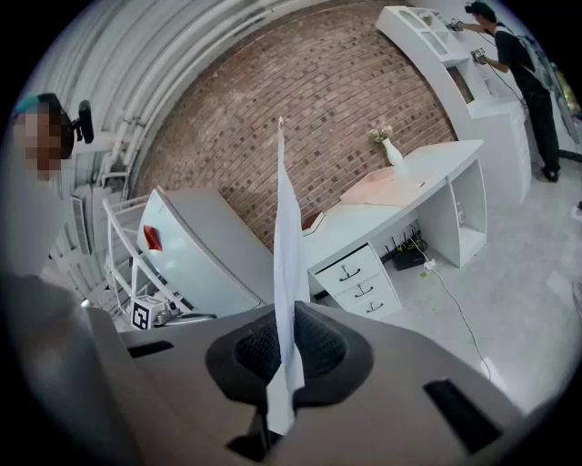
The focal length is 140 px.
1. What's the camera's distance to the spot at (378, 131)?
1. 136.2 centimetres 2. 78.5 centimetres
2.
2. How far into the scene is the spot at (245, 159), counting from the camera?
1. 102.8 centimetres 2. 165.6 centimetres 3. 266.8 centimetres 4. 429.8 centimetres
1.
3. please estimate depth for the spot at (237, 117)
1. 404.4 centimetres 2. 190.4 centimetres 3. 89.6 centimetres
3.
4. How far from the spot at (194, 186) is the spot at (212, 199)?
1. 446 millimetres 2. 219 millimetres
1.
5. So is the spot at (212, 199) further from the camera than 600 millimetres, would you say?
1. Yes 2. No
1.
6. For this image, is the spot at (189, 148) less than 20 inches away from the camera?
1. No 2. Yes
1.
